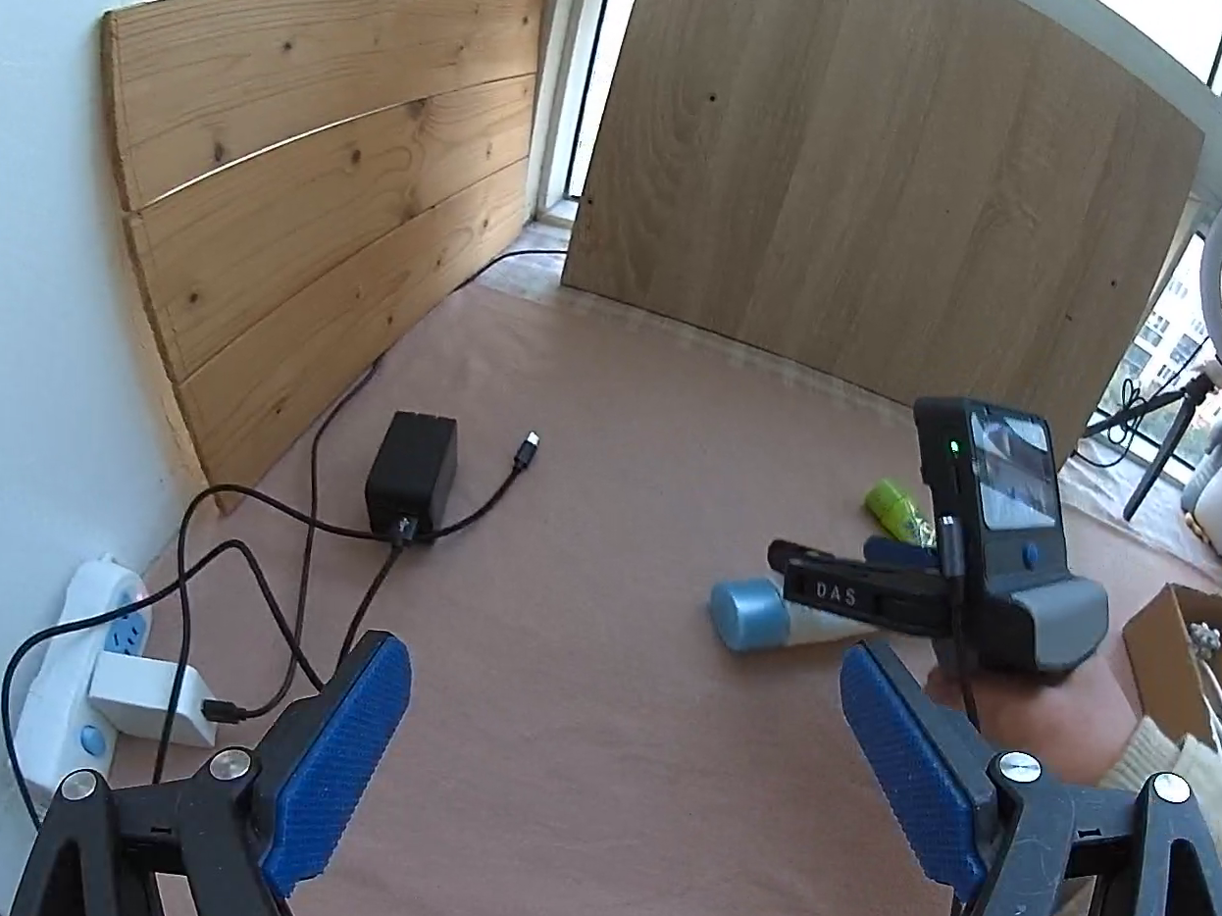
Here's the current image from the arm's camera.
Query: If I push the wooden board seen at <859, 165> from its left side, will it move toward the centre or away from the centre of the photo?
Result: away from the centre
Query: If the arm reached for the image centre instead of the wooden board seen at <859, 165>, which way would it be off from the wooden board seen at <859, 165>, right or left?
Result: left
